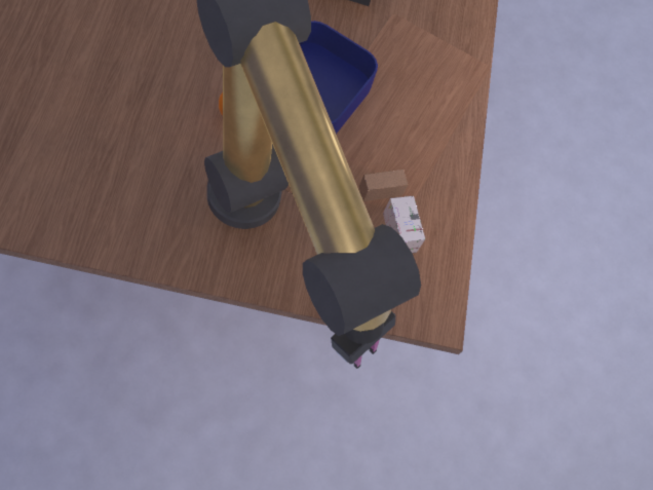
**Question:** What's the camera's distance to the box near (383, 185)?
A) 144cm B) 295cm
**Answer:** A

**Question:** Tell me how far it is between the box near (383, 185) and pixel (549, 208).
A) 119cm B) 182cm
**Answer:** A

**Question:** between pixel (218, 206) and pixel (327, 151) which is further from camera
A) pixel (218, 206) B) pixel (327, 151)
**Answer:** A

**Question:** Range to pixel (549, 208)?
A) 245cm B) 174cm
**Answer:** A

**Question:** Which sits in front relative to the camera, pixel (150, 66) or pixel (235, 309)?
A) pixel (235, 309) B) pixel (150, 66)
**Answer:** B

